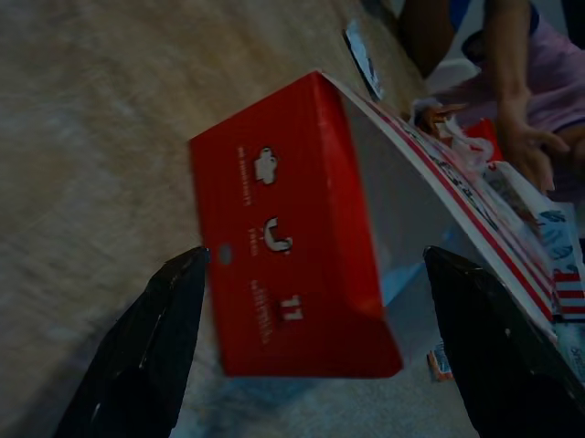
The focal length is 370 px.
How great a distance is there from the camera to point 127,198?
0.138 m

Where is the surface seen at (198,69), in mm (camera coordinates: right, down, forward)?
(-52, -79, 195)

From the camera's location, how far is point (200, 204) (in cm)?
16.5

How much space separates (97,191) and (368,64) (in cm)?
37.0

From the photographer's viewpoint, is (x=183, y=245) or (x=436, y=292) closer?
(x=436, y=292)

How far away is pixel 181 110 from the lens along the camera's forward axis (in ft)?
0.574

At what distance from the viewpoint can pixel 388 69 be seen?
0.512 m

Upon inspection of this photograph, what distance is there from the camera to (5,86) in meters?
0.114

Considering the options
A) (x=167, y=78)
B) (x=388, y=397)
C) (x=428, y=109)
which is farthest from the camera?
(x=428, y=109)

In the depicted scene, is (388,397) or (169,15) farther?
(388,397)

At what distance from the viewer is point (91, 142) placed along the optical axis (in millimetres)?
133

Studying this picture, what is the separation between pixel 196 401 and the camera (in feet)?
0.455

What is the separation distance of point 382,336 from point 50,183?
0.117 meters

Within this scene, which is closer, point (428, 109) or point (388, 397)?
point (388, 397)

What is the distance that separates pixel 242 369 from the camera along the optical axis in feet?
0.482

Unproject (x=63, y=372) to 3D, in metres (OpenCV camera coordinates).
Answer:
(-0.068, 0.045, 0.107)

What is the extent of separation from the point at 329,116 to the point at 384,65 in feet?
1.383

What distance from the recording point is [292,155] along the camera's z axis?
0.136 meters

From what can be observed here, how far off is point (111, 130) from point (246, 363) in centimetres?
10.5

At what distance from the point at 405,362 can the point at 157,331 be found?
89mm

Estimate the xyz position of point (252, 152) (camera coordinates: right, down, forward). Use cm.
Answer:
(-1.7, -2.6, 14.7)

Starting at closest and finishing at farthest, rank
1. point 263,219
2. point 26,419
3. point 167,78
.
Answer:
1. point 26,419
2. point 263,219
3. point 167,78

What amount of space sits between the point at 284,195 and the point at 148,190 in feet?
0.183
